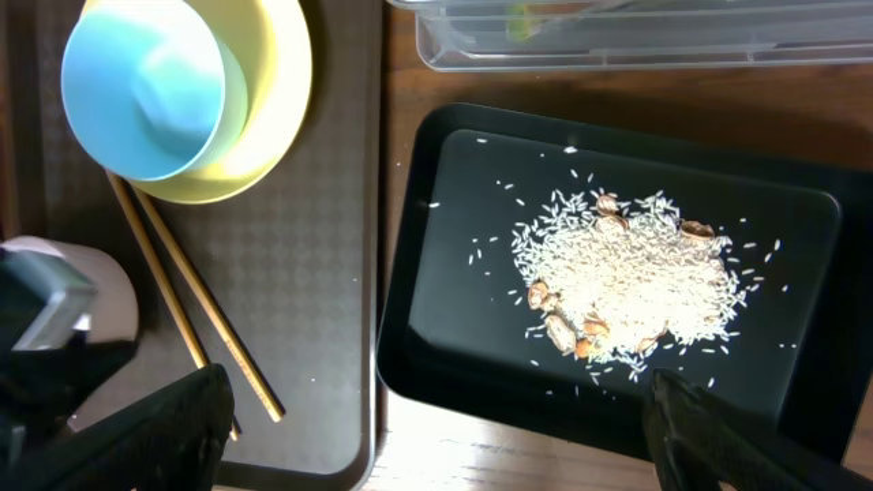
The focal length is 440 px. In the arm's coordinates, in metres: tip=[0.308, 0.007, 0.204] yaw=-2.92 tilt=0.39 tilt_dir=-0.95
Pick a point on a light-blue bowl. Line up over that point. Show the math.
Light-blue bowl: pixel (153, 81)
Where the gripper would land: (482, 273)
Gap right in the picture ≈ -0.245 m
Gap up in the picture ≈ 0.137 m
Picture right, in the arm's axes = (cos(yaw), sin(yaw)) = (cos(-2.92), sin(-2.92)) = (-0.976, -0.220)
Picture up, in the arm's axes = (-sin(yaw), cos(yaw)) = (0.220, -0.976)
Move = gap right * picture right + gap up * picture up = -0.245 * (-0.976, -0.220) + 0.137 * (0.220, -0.976) = (0.269, -0.080) m
New position = tip + move = (0.308, 0.007) + (0.269, -0.080) = (0.577, -0.073) m
Distance to move = sqrt(0.269^2 + (-0.080)^2) = 0.281 m
Lined up to begin with (within 0.02 m)? 0.281 >= 0.02, so no
